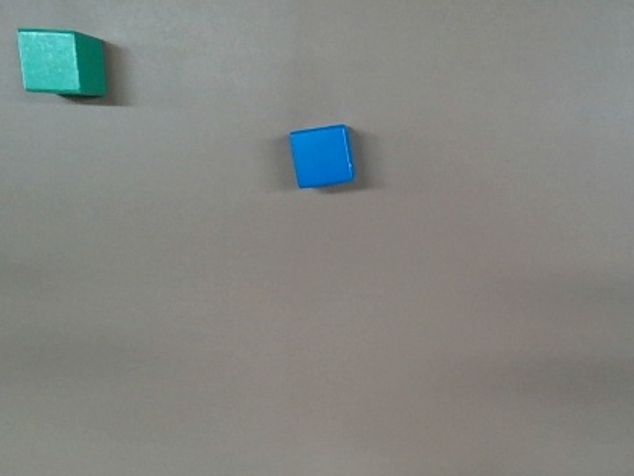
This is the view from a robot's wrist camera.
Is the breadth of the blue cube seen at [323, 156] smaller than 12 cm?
Yes.
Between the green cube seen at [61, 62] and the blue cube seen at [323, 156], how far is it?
Straight line: 23.3 cm.
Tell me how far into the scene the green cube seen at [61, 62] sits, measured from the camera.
Around 49.0 cm.
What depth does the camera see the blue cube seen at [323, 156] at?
The depth is 51.3 cm.
